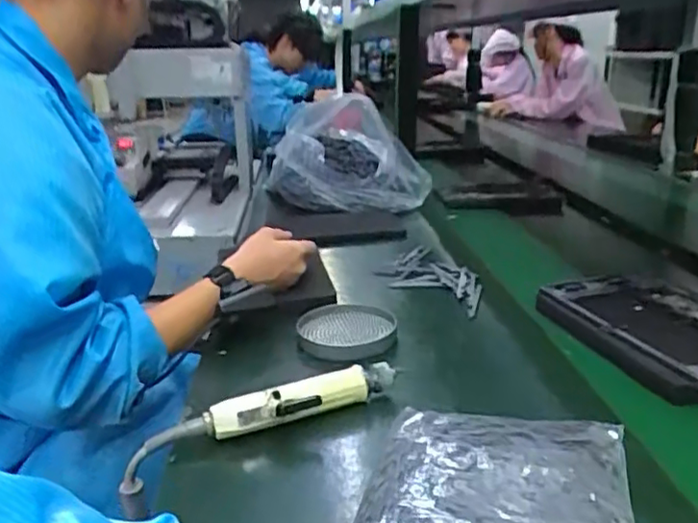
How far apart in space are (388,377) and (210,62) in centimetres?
114.4

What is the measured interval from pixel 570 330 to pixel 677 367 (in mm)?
139

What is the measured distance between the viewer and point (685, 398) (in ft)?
1.93

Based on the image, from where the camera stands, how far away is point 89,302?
0.62 m

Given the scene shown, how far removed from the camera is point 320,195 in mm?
1264

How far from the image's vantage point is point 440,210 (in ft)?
4.26

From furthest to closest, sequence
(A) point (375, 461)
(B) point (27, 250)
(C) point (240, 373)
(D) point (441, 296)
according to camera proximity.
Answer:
(D) point (441, 296) > (C) point (240, 373) > (B) point (27, 250) > (A) point (375, 461)

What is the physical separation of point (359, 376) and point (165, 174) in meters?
1.18

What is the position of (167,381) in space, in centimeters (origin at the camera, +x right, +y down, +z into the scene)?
(-23.1, 15.2, 79.7)

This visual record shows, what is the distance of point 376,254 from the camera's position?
1.03 metres

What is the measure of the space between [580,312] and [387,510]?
41.0 centimetres

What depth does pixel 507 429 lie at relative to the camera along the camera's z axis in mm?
511

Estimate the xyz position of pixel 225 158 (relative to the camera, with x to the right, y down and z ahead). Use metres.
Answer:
(-0.337, -0.282, 1.709)

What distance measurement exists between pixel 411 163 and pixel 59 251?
80.7 centimetres

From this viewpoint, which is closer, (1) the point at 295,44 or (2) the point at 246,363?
(2) the point at 246,363

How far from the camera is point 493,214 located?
126.6 cm

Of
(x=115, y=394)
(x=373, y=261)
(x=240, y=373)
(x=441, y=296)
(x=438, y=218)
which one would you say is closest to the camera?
(x=115, y=394)

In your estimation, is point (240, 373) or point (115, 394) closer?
point (115, 394)

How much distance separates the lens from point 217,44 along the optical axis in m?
1.49

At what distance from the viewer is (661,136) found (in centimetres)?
199.7

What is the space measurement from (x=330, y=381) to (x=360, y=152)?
86.4cm

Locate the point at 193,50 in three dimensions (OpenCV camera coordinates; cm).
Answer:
(-38.4, -52.2, 154.9)

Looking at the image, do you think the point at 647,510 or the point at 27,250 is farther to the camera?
the point at 27,250
